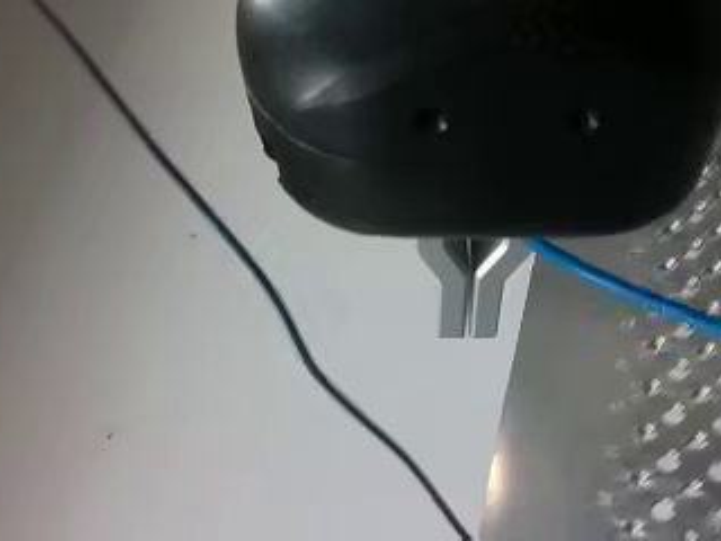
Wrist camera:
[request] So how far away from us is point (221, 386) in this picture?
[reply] about 38.3 cm
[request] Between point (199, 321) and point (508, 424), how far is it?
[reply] about 20.2 cm
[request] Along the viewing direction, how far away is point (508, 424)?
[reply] about 30.5 cm
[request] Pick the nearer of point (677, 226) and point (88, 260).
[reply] point (677, 226)
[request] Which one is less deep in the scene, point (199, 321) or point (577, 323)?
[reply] point (577, 323)
